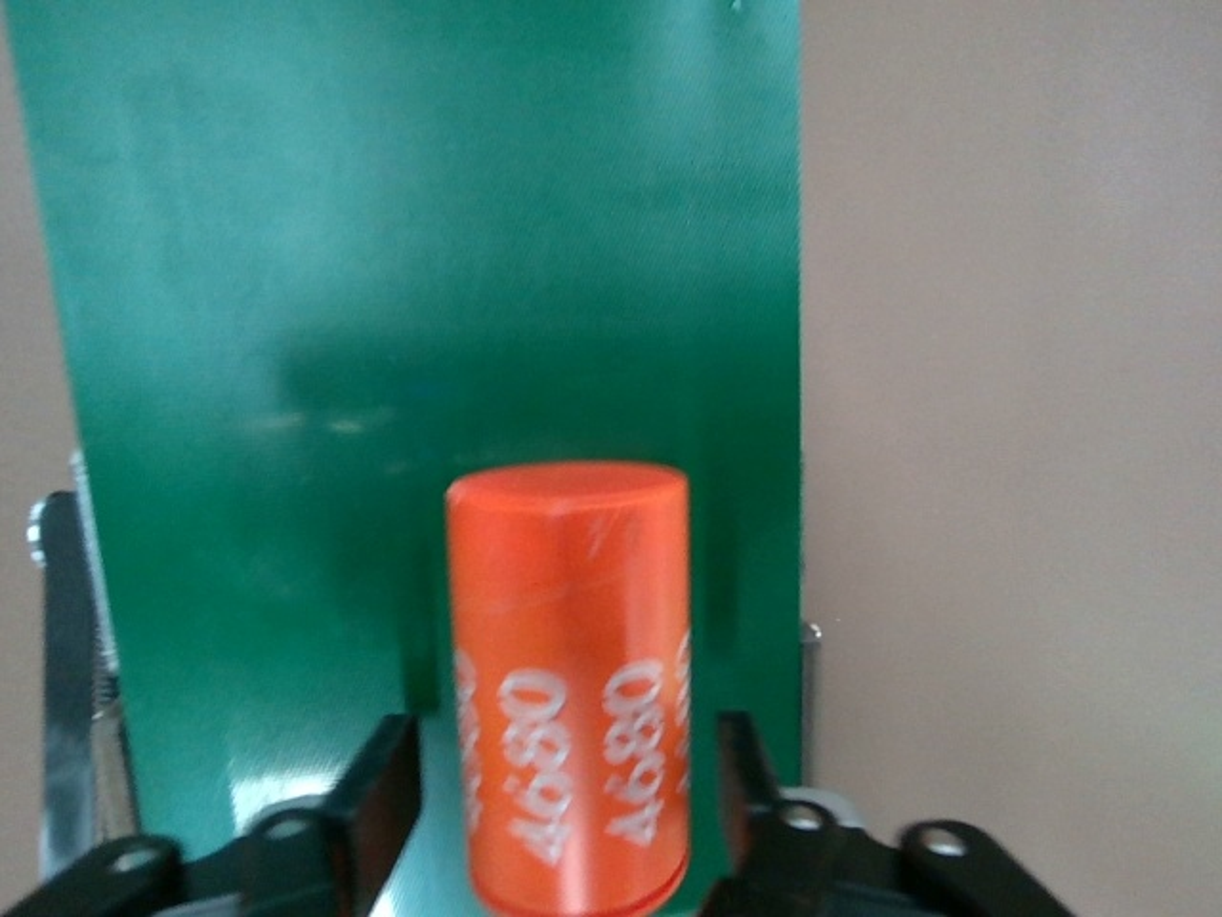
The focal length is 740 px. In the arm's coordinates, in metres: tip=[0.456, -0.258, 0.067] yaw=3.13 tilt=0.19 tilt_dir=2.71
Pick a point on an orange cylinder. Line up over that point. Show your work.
Orange cylinder: pixel (569, 679)
Spot straight below the gripper: (570, 746)
Offset right in the image ≈ -0.003 m
Offset up in the image ≈ 0.034 m
Image right, in the arm's axes = (cos(yaw), sin(yaw)) = (cos(3.13), sin(3.13)) = (-1.000, 0.012)
Image up, in the arm's axes = (-sin(yaw), cos(yaw)) = (-0.012, -1.000)
Move = offset right · image right + offset up · image up = -0.003 · (-1.000, 0.012) + 0.034 · (-0.012, -1.000) = (0.003, -0.034) m
Goal = tip + move = (0.456, -0.258) + (0.003, -0.034) = (0.459, -0.292) m
Distance to move = √(0.003² + (-0.034)²) = 0.034 m
Already lined up (within 0.02 m)? 0.034 ≥ 0.02, so no
